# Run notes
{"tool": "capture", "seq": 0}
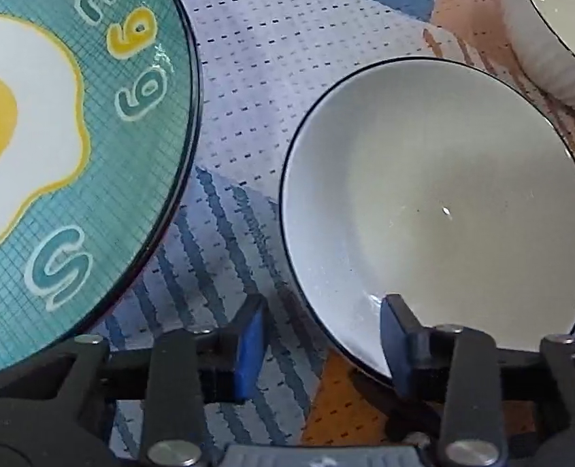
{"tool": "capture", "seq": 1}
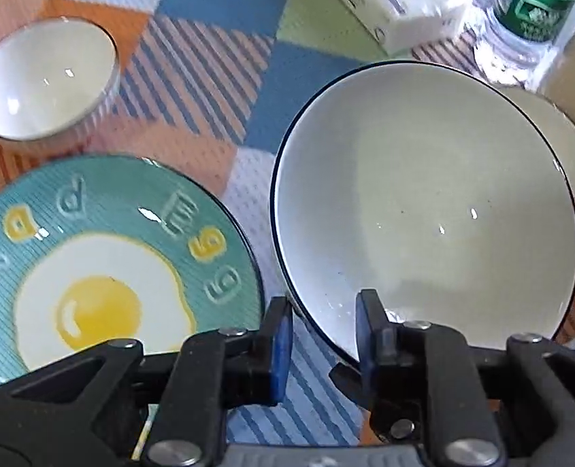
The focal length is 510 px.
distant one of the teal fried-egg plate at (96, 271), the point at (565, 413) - the teal fried-egg plate at (96, 271)
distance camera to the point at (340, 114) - 17.1 cm
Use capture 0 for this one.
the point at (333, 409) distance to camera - 19.6 cm
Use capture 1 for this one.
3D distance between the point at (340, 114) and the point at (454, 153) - 4.7 cm
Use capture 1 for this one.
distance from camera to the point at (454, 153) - 18.1 cm
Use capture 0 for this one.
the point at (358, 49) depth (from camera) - 23.9 cm
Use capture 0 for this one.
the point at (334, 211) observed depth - 16.8 cm
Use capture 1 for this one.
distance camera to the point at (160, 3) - 45.0 cm
